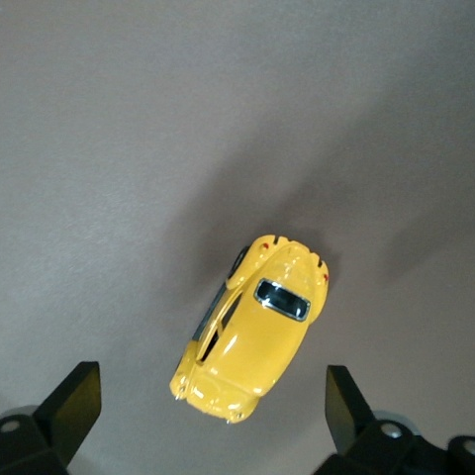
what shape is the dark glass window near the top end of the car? rounded rectangle
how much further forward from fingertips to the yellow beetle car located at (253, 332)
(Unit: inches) 0.5 in.
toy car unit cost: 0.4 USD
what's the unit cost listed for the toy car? It's listed at 0.4 USD.
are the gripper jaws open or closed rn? They're open, with a wide gap between them.
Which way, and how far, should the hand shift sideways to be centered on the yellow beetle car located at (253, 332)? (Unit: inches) Right by 0.7 in.
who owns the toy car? Can't tell who owns it from the photo.
